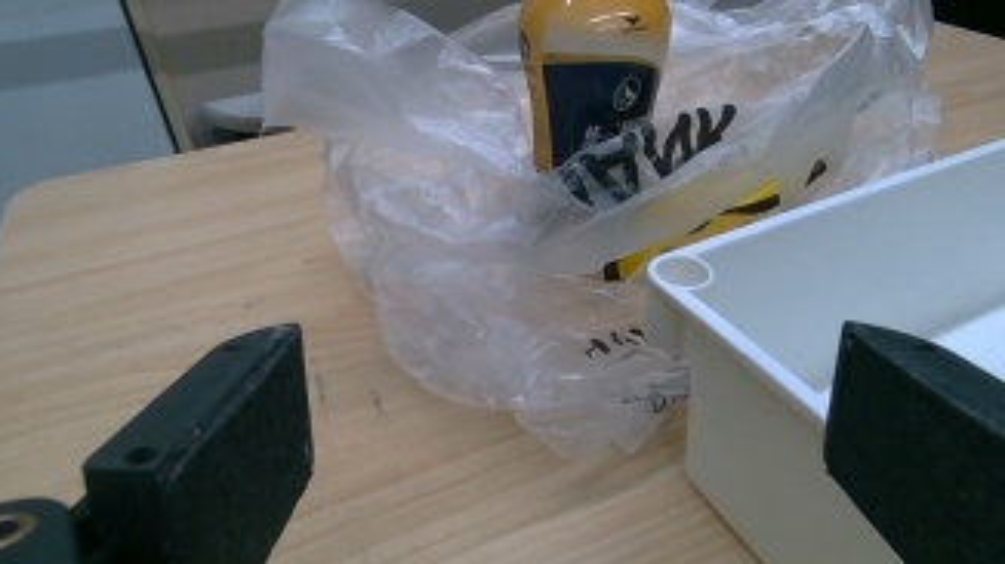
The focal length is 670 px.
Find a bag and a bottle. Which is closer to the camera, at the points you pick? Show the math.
Bag: at (463, 245), depth ≈ 21.6 cm
Bottle: at (593, 60), depth ≈ 24.7 cm
Compare the depths: 21.6 < 24.7
Closer: bag
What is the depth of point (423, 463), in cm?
24.8
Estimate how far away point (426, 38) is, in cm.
22.8
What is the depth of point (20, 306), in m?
0.336
